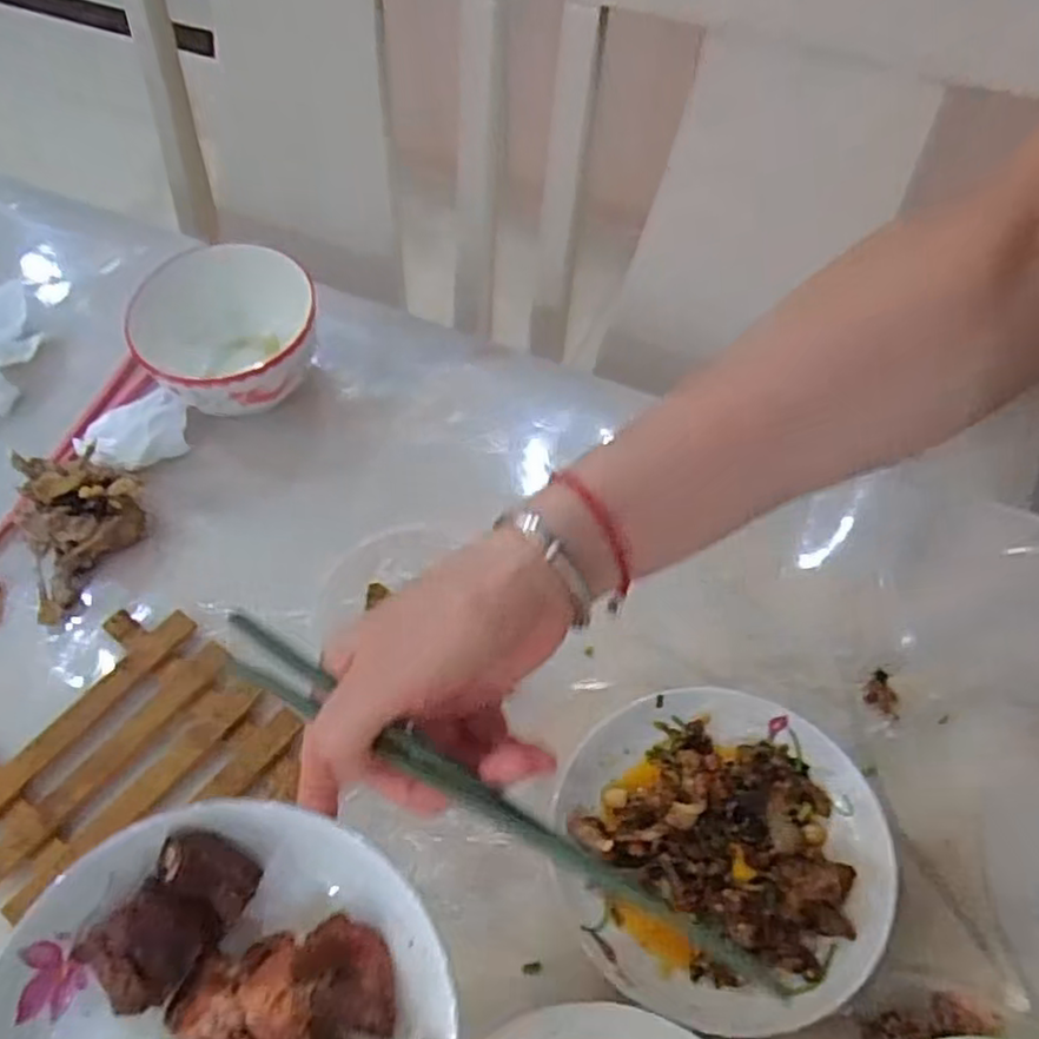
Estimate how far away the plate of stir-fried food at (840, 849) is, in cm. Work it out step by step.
Endpoints: (730, 688), (730, 1038)
True size ≈ 18.0 cm
Size in pixels = 1038 − 688 = 350 px
Focal length ≈ 830 px
Depth = focal length × true size ÷ size in pixels = 830 × 18.0 ÷ 350 = 42.7 cm
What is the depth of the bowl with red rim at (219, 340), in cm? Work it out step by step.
Endpoints: (123, 329), (315, 329)
True size ≈ 13.3 cm
Size in pixels = 315 − 123 = 192 px
Depth = focal length × true size ÷ size in pixels = 830 × 13.3 ÷ 192 = 57.5 cm
